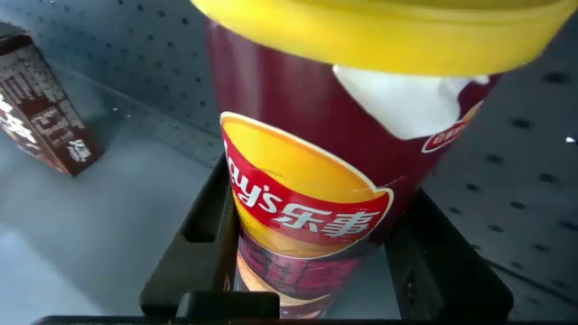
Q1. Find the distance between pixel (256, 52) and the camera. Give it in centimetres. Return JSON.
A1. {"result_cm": 4.8}

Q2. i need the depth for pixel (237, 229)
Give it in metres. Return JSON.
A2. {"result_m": 0.100}

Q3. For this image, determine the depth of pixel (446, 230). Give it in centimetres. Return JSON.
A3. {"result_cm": 8.5}

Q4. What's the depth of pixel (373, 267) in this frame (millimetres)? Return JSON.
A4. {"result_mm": 268}

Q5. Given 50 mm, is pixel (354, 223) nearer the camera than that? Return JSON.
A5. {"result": false}

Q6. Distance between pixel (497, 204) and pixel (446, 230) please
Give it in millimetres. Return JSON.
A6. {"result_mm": 139}

